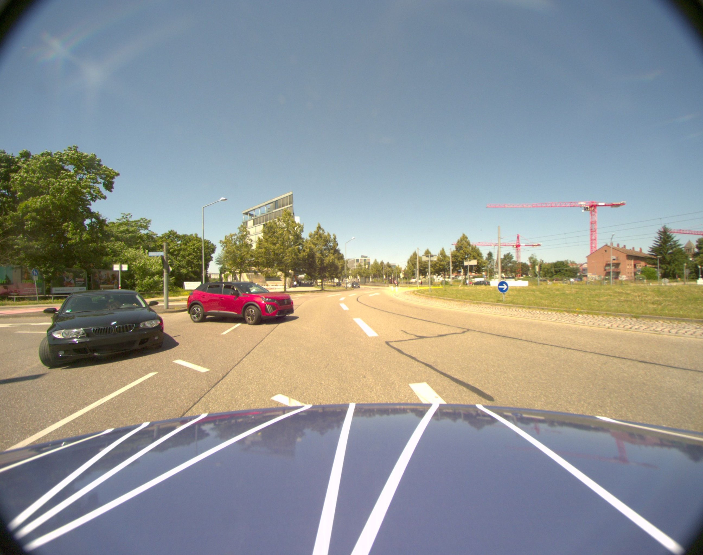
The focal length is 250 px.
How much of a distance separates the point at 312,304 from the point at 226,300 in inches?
318

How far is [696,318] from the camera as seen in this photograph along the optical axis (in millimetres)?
6999

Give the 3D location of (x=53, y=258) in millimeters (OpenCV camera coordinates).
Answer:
(-28604, -2033, 23587)

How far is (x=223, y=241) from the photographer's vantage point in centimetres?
2947

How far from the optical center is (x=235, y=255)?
29.1 metres

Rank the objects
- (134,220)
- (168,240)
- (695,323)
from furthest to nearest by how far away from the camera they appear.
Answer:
(168,240) → (134,220) → (695,323)

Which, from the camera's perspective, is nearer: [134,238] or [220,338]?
[220,338]

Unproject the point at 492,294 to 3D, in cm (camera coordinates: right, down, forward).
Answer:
(963, 97, 1696)

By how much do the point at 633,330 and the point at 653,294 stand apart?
11500 millimetres

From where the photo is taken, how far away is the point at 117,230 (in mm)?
42653

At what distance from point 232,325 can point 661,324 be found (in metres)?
13.5

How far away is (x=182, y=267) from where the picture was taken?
59760mm

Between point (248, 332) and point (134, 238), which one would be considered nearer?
point (248, 332)

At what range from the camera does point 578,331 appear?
688 centimetres

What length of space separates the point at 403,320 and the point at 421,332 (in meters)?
1.99

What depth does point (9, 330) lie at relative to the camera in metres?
9.36

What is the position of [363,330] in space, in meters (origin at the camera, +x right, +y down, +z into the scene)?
(0.33, 1.57, 7.77)

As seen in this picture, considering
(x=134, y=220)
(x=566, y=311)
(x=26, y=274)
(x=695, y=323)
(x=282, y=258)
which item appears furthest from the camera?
(x=134, y=220)

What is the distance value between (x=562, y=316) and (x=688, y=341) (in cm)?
321

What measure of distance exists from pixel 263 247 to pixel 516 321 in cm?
3487

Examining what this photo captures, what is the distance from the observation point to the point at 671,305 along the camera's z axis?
31.3 feet

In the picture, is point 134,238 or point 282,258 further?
point 134,238

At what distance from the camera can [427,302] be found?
1509 centimetres
